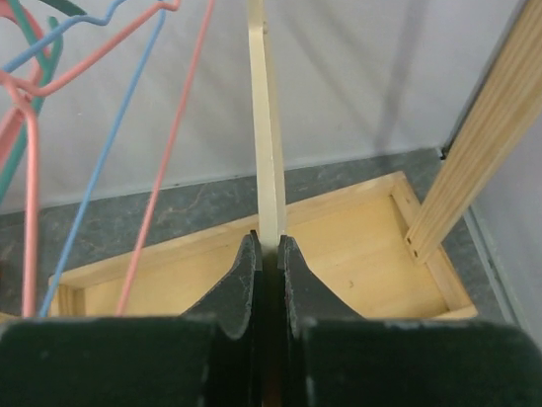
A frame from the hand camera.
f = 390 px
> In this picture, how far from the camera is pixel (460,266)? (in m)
Somewhere near 0.587 meters.
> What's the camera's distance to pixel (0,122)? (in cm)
The camera is 53.4 centimeters from pixel (0,122).
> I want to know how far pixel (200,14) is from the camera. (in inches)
I'd estimate 16.6 inches.
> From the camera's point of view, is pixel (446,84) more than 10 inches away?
yes
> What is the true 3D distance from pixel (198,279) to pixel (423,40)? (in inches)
It comes to 18.4 inches.
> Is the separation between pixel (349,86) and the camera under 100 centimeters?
yes
